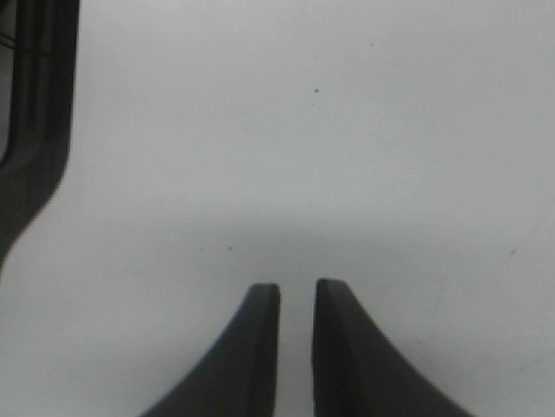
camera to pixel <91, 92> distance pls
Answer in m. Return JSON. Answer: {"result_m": 0.231}
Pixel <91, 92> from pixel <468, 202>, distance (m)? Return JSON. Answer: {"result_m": 0.171}
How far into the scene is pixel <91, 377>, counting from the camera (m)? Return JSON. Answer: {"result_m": 0.254}
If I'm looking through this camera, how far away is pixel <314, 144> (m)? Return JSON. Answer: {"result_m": 0.241}
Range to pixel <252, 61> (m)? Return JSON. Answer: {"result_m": 0.233}
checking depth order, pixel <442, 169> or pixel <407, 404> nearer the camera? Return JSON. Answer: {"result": "pixel <407, 404>"}
